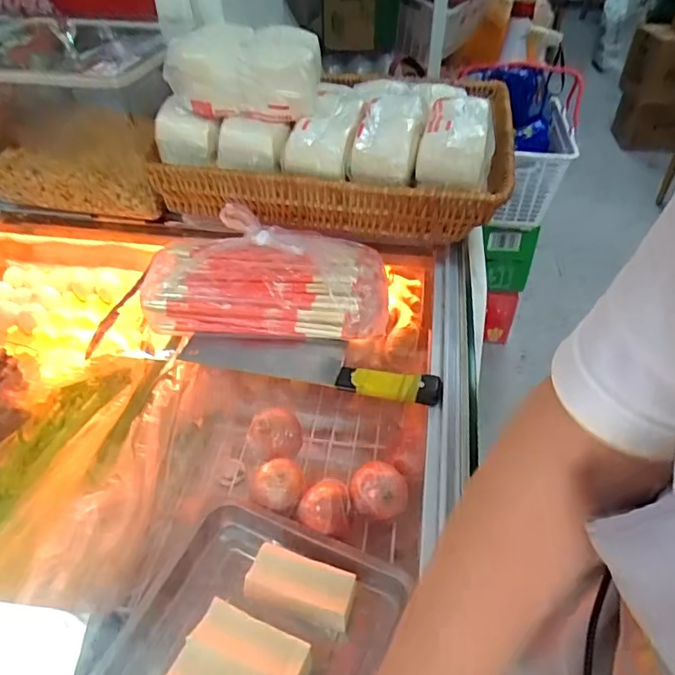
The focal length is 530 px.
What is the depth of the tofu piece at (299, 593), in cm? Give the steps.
Endpoints: (249, 567), (350, 607)
True size ~ 12.4 cm
Apparent size = sqrt((350 - 249)**2 + (607 - 567)**2) = 109 px
Depth = focal length * true size / apparent size = 530 * 12.4 / 109 = 60.3 cm
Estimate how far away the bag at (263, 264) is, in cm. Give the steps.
Endpoints: (142, 281), (387, 290)
True size ~ 27.8 cm
Apparent size = sqrt((387 - 142)**2 + (290 - 281)**2) = 245 px
Depth = focal length * true size / apparent size = 530 * 27.8 / 245 = 60.1 cm
